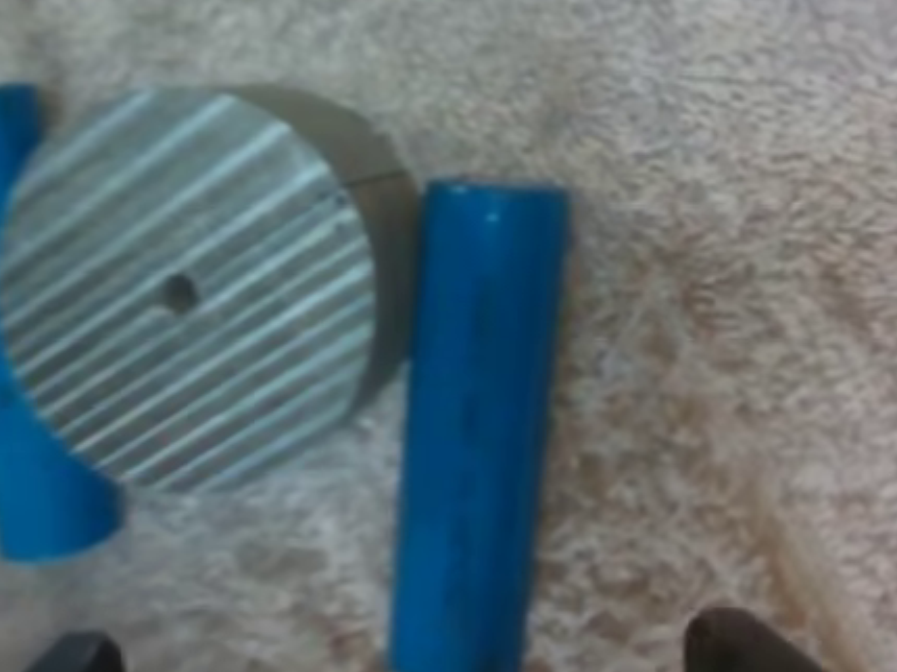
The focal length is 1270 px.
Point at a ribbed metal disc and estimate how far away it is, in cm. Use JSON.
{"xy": [188, 274], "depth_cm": 15.0}
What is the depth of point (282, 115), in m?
0.146
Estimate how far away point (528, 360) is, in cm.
15.4
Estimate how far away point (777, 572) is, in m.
0.163
